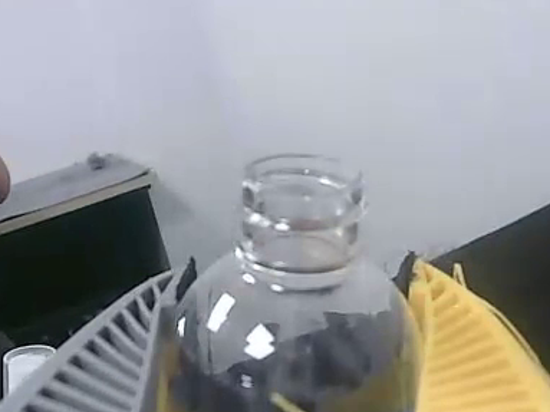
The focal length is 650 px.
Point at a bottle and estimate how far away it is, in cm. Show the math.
Position in the image: (292, 352)
Opposite edges: (171, 331), (416, 341)
Apparent size = √((416 - 171)² + (341 - 331)²) = 245 px
Physical size ≈ 4.3 cm
Distance = focal length × physical size / apparent size = 650 × 4.3 / 245 = 11.4 cm
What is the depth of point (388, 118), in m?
1.080
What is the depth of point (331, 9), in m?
1.081
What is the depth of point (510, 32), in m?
0.870
